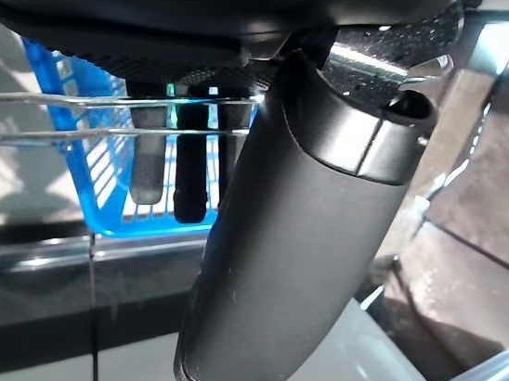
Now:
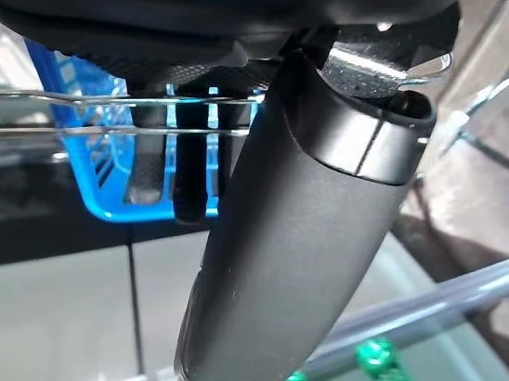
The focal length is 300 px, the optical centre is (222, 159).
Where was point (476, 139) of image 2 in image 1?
[440, 223]
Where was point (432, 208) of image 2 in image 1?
[413, 292]
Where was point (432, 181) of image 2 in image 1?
[408, 264]
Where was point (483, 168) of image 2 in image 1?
[454, 250]
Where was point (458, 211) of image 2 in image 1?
[439, 296]
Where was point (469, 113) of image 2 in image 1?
[429, 199]
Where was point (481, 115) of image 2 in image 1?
[440, 201]
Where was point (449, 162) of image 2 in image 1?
[420, 245]
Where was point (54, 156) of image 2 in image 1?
[21, 266]
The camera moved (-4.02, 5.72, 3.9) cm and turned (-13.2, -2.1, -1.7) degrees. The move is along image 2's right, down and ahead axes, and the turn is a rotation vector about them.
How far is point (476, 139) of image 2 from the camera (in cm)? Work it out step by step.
In image 1: (440, 223)
Lens distortion: small
Without the rotation = (440, 223) rotated by (13.2, 2.1, 1.7) degrees = (451, 160)
Shift in x = 451 − 476 = -25 px
Pixels from centre = 451 − 222 = 229 px
Depth = (focal length × move right − pixels from centre × move ahead) / shift = (300 × (-4.02) − 229 × 3.9) / (-25) = (-1206 − 893.1) / (-25) = -2099.1 / (-25) = 84.0 cm
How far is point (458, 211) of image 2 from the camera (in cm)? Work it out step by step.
In image 1: (439, 296)
Lens distortion: small
Without the rotation = (439, 296) rotated by (13.2, 2.1, 1.7) degrees = (436, 228)
Shift in x = 436 − 458 = -22 px
Pixels from centre = 436 − 222 = 214 px
Depth = (focal length × move right − pixels from centre × move ahead) / shift = (300 × (-4.02) − 214 × 3.9) / (-22) = (-1206 − 834.6) / (-22) = -2040.6 / (-22) = 92.8 cm
